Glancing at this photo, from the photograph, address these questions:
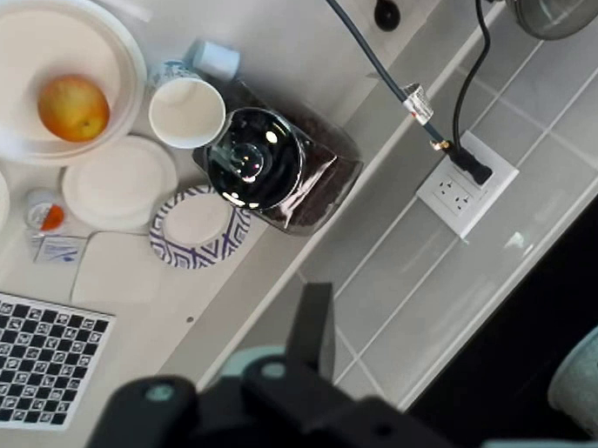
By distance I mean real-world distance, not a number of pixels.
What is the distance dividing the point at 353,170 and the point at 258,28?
0.760ft

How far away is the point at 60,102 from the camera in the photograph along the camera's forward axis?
2.557 ft

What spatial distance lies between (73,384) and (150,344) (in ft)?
0.416

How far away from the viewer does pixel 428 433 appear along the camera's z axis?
3.49 inches

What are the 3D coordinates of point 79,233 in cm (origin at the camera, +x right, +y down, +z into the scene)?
(-30.0, 1.4, 94.1)

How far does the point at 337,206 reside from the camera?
919mm

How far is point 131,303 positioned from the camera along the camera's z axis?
1046 millimetres

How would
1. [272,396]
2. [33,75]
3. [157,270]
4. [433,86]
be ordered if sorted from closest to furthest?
[272,396], [33,75], [433,86], [157,270]

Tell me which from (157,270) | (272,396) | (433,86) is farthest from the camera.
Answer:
(157,270)

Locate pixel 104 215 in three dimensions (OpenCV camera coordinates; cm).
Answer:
(-26.5, -1.2, 93.5)

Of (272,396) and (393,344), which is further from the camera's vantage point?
(393,344)

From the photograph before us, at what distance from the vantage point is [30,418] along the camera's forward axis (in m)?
1.031

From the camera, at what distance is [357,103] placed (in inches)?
39.73

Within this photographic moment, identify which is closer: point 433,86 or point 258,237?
point 433,86

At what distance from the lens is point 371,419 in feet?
0.303

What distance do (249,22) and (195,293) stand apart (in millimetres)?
454

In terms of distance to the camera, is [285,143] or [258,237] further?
[258,237]

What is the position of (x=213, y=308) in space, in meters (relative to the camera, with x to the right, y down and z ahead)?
(-0.140, 0.143, 1.105)

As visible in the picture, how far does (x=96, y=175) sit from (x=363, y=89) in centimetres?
41.0

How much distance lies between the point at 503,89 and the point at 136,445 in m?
0.832

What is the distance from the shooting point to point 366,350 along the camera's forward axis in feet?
2.844

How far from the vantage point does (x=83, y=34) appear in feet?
2.604

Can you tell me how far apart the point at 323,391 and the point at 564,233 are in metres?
0.299
